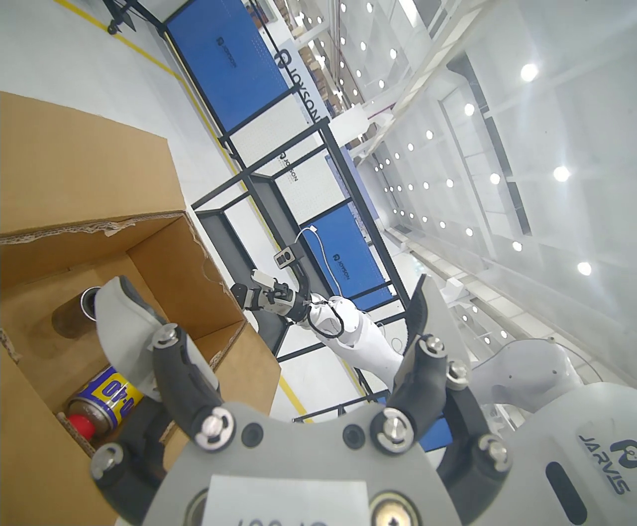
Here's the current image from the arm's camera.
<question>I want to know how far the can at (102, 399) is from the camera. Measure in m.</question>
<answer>0.267 metres</answer>
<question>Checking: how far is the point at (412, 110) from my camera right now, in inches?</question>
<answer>169.8 inches</answer>
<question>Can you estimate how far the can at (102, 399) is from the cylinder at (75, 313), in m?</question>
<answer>0.109 metres</answer>
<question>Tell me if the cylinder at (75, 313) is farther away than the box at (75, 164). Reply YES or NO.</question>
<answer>YES</answer>
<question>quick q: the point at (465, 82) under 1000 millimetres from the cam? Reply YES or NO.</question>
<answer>NO</answer>
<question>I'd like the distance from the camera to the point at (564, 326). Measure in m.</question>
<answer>3.331 metres</answer>
